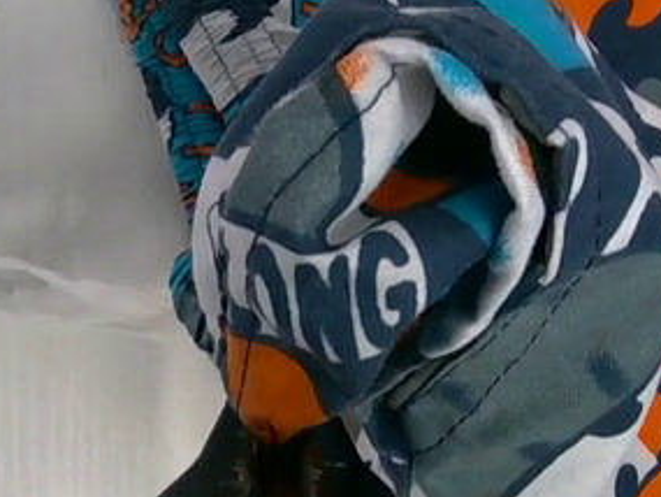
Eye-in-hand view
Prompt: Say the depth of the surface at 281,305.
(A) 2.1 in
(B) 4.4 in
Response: (B) 4.4 in

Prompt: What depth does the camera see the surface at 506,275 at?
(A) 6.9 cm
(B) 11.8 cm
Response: (B) 11.8 cm

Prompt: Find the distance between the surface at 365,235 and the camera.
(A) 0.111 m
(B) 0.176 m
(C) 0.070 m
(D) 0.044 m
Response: (A) 0.111 m

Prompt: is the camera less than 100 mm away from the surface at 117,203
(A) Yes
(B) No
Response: (B) No

